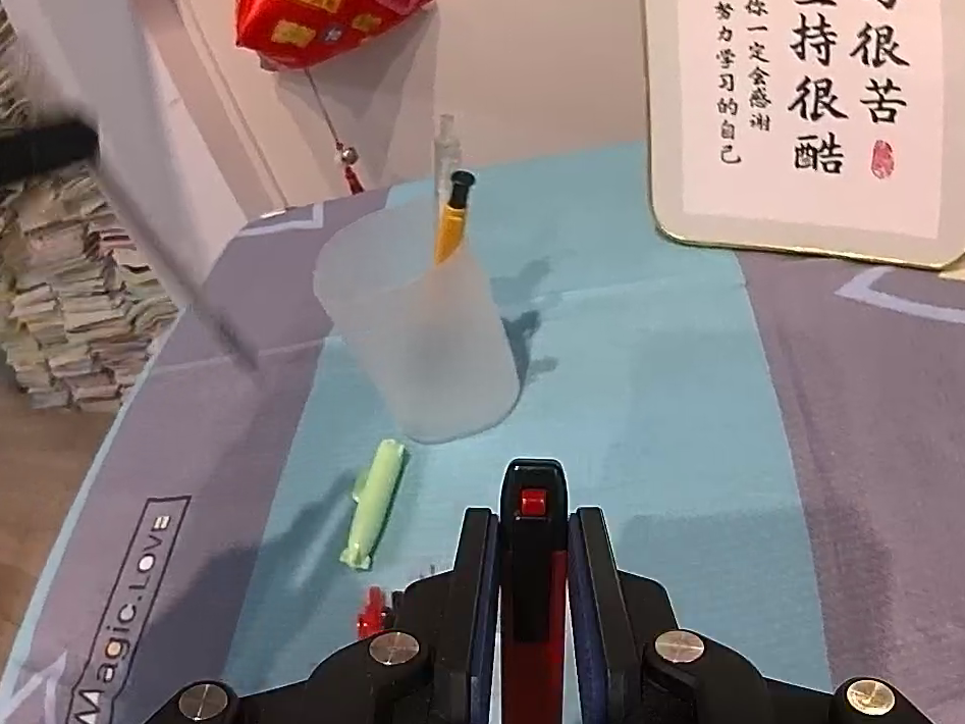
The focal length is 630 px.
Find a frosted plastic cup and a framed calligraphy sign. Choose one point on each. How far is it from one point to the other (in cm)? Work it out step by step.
Frosted plastic cup: pixel (421, 331), depth ~ 25.4 cm
Framed calligraphy sign: pixel (809, 53), depth ~ 28.4 cm
Gap in the image plane ~ 24.7 cm
Depth gap = 28.4 - 25.4 = 3.0 cm
Distance = sqrt(gap in the image plane**2 + depth gap**2) = sqrt(24.7**2 + 3.0**2) = 24.9 cm
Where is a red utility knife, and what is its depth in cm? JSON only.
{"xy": [532, 645], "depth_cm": 11.0}
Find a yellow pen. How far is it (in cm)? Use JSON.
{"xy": [452, 220], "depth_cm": 23.4}
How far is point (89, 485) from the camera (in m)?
0.347
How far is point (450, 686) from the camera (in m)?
0.072
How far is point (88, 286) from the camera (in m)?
1.009
